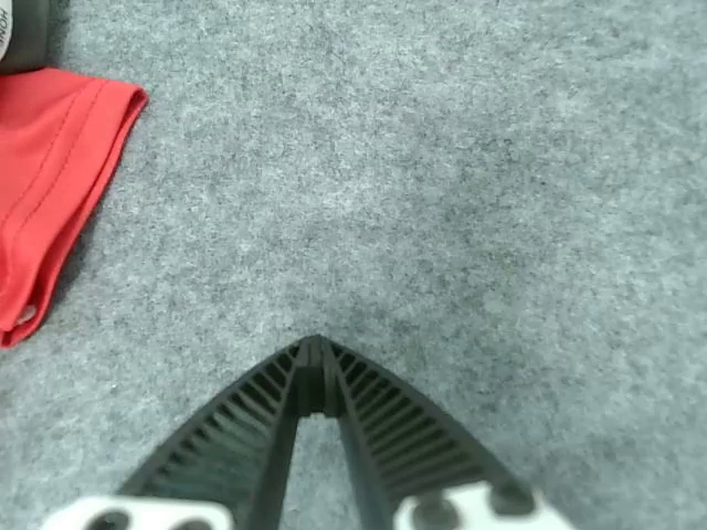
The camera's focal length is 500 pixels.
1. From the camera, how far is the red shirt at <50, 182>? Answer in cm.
about 16.7 cm
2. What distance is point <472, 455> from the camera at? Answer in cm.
about 8.5 cm
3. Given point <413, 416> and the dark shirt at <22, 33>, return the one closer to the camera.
point <413, 416>
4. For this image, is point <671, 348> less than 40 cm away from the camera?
yes
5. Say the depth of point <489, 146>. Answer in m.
about 0.179 m
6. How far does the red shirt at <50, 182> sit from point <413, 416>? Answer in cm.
about 14.4 cm
